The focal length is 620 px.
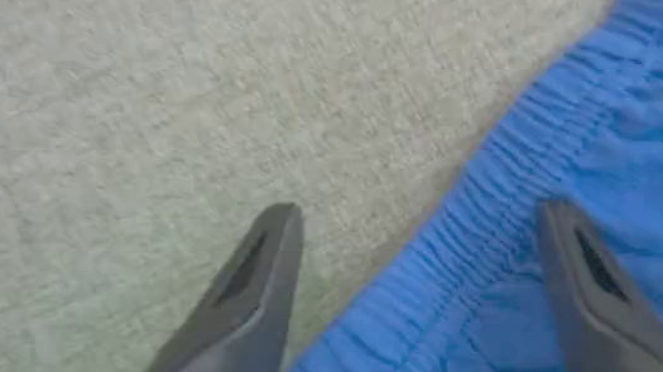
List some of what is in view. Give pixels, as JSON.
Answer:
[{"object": "gathered waistband", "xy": [476, 226]}]

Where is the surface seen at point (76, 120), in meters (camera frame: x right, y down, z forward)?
(-0.049, -0.013, 0.124)

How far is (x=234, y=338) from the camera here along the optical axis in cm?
8.1

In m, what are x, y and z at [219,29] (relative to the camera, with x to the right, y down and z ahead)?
(-0.022, -0.031, 0.124)

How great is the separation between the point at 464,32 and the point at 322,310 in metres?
0.060

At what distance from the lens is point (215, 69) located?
123 millimetres

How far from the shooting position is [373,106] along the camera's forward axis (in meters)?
0.119

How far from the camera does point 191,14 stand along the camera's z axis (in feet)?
0.409

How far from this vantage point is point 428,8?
0.120 meters

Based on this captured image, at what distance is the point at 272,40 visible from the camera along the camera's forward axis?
0.122 metres

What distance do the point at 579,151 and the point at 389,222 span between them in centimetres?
3.7

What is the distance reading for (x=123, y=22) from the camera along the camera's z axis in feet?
0.413

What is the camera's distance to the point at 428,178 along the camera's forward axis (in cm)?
11.7

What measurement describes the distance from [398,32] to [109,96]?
0.058m

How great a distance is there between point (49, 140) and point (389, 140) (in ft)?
0.215
